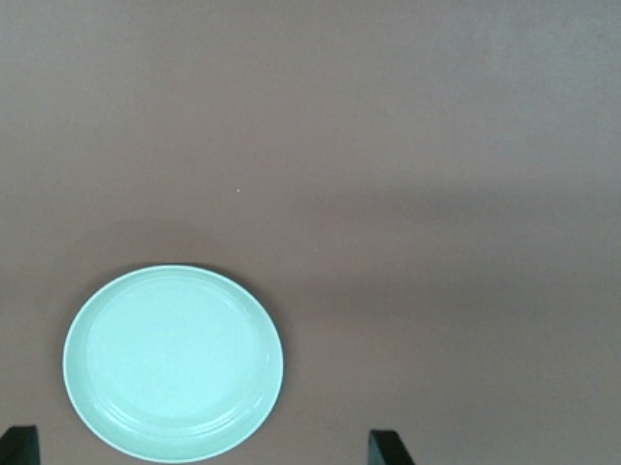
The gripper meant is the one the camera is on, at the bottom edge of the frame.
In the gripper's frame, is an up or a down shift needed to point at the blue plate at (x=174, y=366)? down
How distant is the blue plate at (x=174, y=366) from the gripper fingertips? 14.6 in
